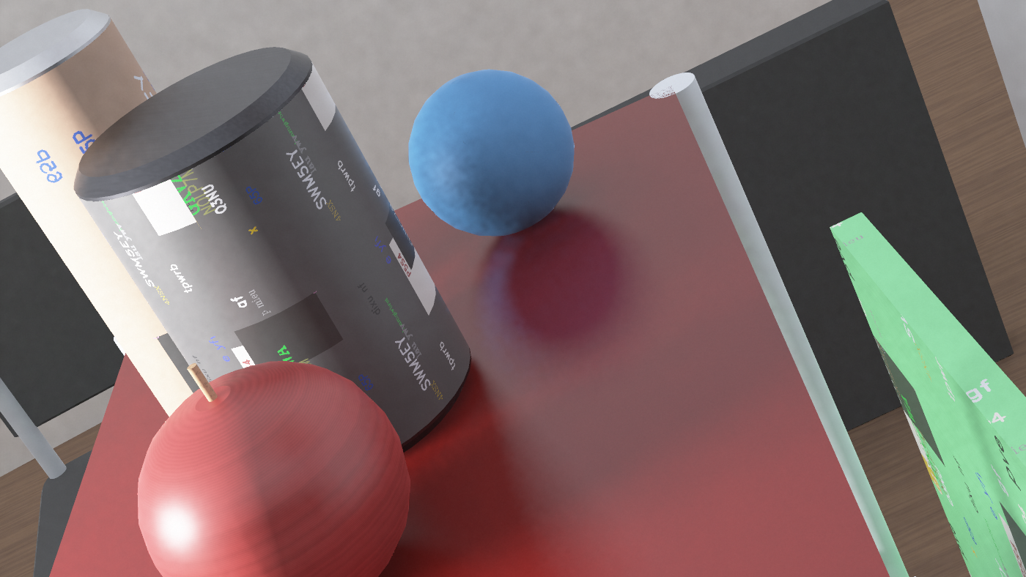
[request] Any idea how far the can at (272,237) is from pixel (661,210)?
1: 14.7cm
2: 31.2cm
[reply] 1
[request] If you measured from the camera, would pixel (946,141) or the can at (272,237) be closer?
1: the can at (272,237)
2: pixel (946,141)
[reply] 1
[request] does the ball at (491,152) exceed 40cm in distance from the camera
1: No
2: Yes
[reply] 2
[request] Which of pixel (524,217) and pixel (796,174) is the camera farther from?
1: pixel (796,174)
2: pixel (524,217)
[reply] 1
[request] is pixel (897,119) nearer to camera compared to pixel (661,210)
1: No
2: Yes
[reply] 1
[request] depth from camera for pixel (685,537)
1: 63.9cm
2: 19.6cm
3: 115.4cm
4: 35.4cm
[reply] 4
